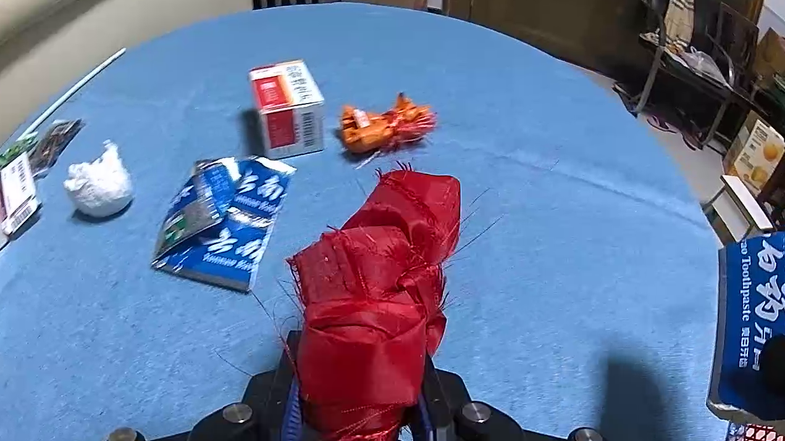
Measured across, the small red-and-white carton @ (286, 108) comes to 1.9 inches.
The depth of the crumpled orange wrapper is 11.1 inches.
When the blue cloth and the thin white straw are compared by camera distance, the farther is the thin white straw.
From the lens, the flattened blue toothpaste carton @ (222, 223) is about 9.4 inches away.
